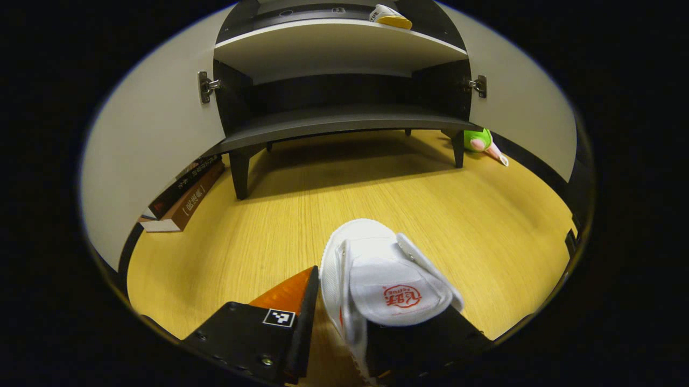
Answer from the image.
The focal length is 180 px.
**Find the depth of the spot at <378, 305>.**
around 85 mm

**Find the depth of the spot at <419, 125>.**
around 233 mm

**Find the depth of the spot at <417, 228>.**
around 207 mm

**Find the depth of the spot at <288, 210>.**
around 255 mm

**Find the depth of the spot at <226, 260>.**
around 177 mm

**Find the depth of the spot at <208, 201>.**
around 289 mm

